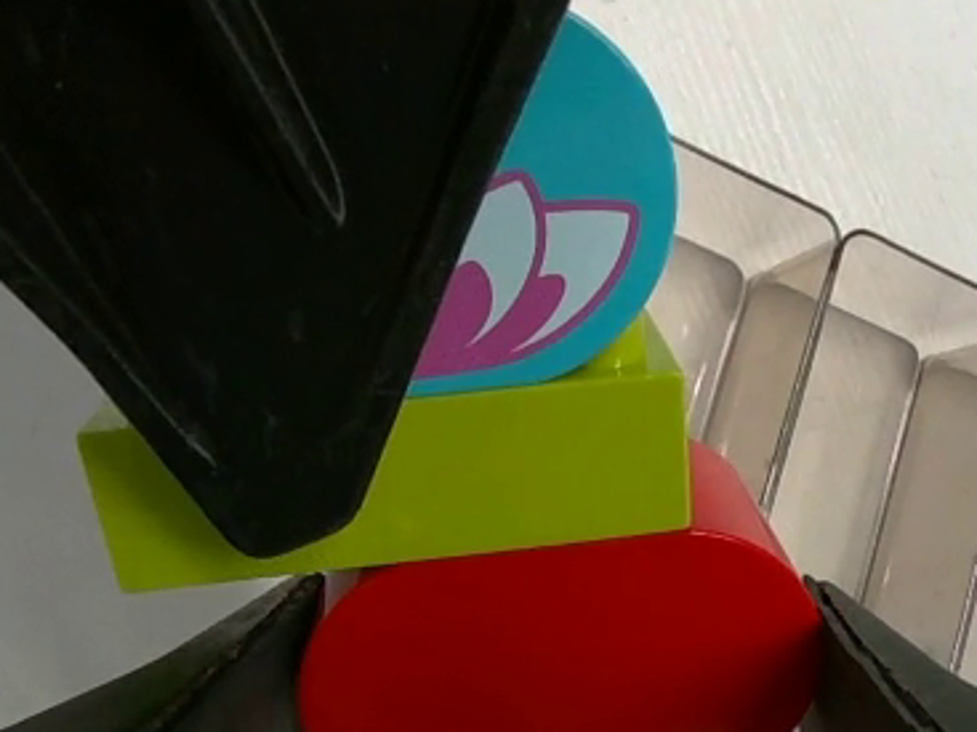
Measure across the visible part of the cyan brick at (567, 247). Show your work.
Physical size ~ 3.2 cm
Edge pixels: (511, 385), (639, 75)
Size in pixels = sqrt((639 - 511)**2 + (385 - 75)**2) = 335 px
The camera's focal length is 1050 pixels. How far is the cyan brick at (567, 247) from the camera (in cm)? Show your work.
Depth = focal length * physical size / size in pixels = 1050 * 3.2 / 335 = 10.0 cm
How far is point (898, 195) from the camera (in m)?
0.402
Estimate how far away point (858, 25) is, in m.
0.399
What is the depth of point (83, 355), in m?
0.085
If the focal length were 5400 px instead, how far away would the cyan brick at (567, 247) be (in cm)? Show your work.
Depth = focal length * physical size / size in pixels = 5400 * 3.2 / 335 = 51.6 cm
